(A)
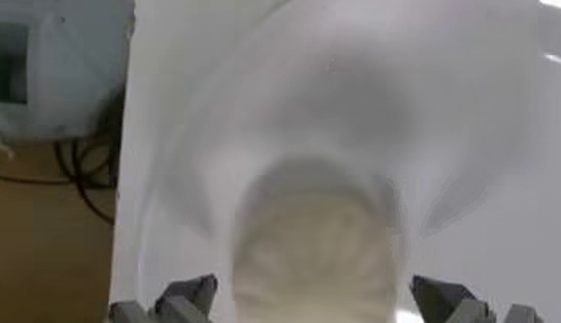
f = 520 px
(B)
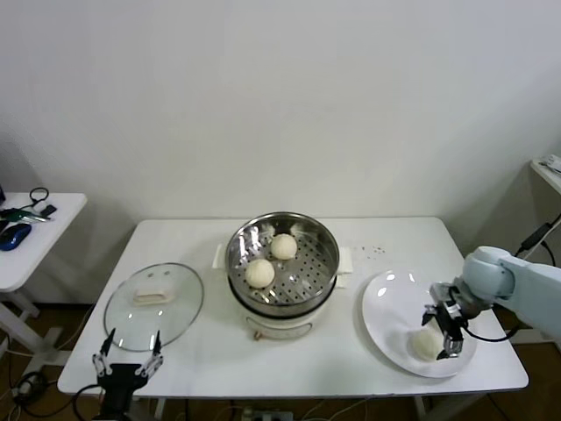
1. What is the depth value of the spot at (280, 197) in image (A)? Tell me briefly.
Its depth is about 10.4 inches.
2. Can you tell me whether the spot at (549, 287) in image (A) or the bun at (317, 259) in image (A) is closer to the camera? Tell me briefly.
That's the bun at (317, 259) in image (A).
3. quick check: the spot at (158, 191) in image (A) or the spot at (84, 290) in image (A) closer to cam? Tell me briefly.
The spot at (158, 191) in image (A) is nearer.
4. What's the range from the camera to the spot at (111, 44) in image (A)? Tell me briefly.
Roughly 31.1 inches from the viewpoint.
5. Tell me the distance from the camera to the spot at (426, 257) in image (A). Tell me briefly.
10.3 inches.
